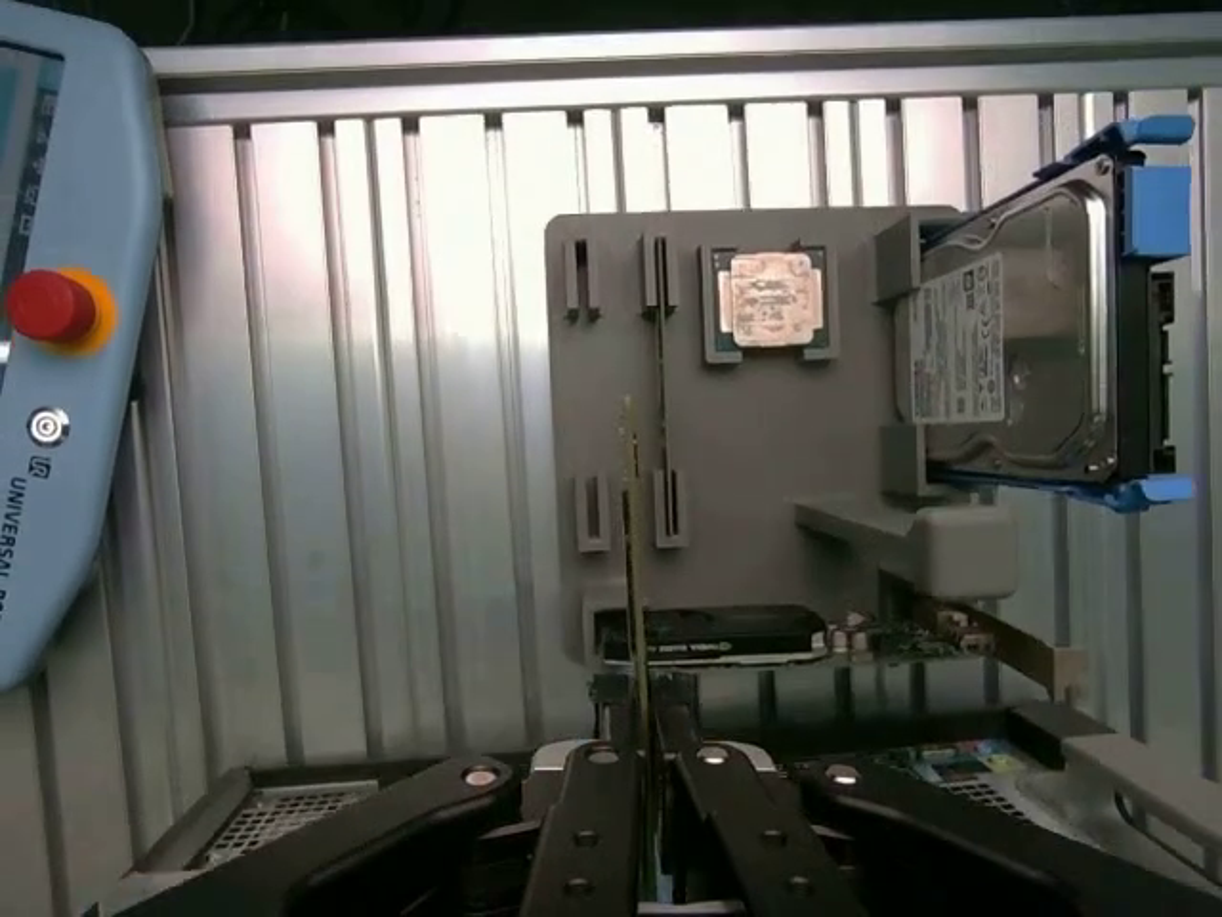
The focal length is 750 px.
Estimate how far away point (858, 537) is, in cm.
29.5
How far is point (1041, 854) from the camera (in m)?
0.081
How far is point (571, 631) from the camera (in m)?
0.372
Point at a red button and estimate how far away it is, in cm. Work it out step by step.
Position in the image: (52, 310)
Endpoints: (44, 341), (58, 273)
Apparent size = sqrt((58 - 44)**2 + (341 - 273)**2) = 69 px
Actual size ~ 2.8 cm
Depth = focal length * actual size / apparent size = 750 * 2.8 / 69 = 30.4 cm
